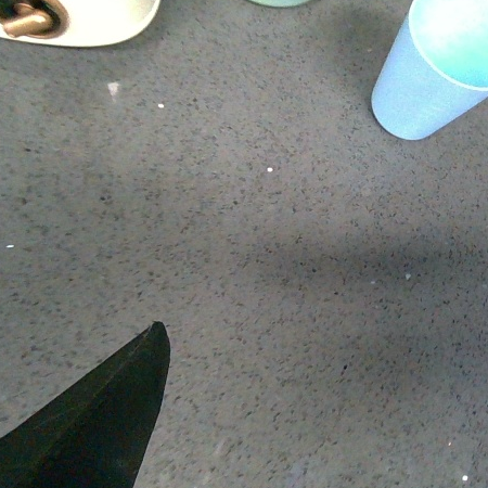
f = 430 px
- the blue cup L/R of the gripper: right
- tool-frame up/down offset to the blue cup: up 38 millimeters
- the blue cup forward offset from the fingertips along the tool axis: 250 millimeters
